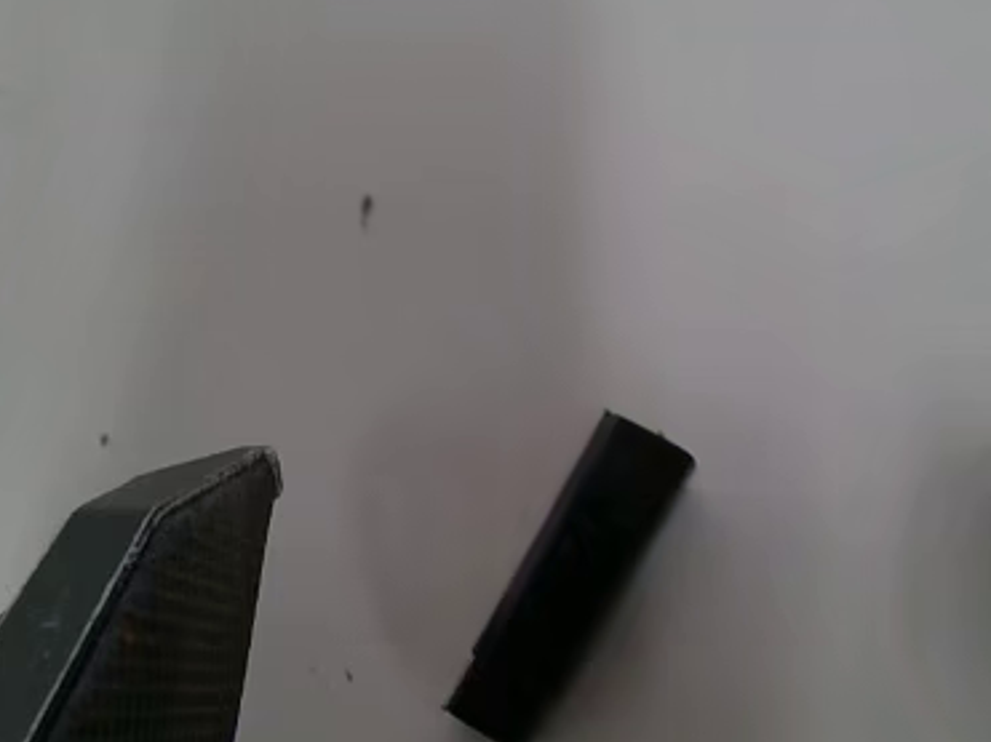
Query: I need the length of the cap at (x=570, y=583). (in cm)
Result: Approx. 3.5 cm
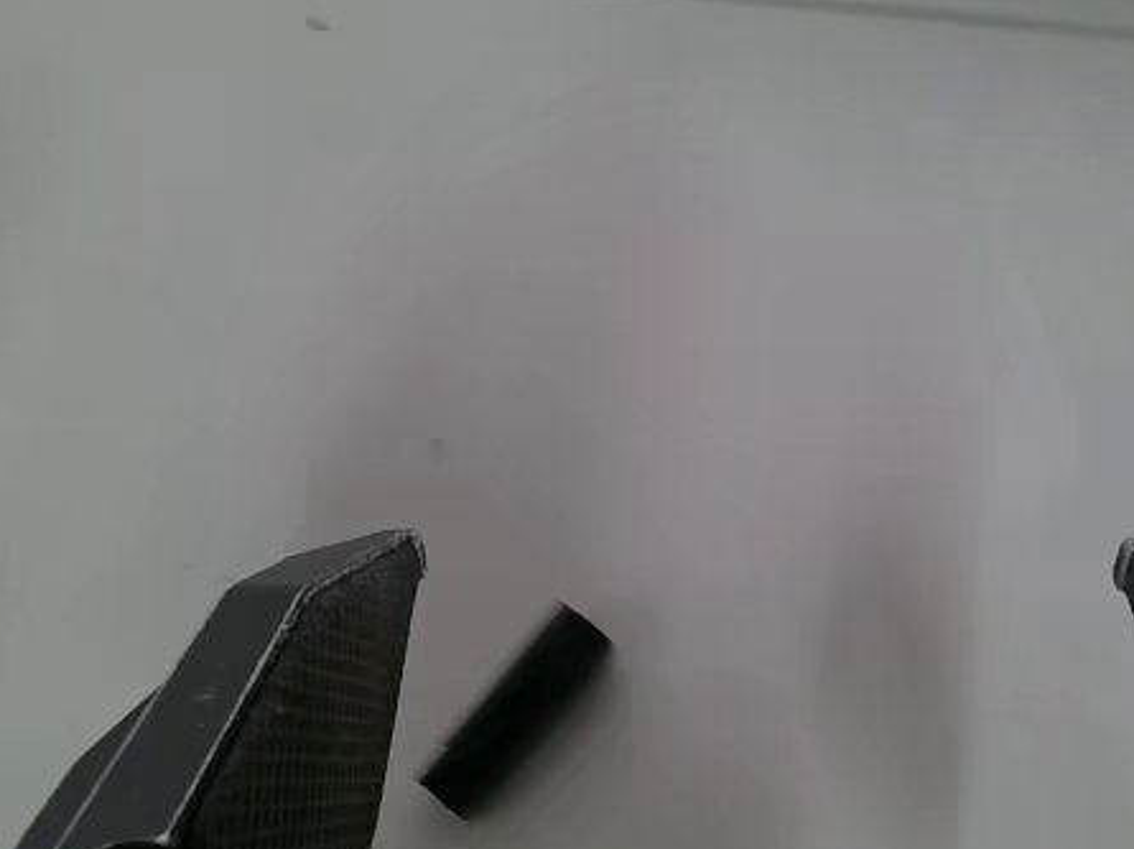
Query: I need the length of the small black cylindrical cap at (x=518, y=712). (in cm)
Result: Approx. 3.3 cm
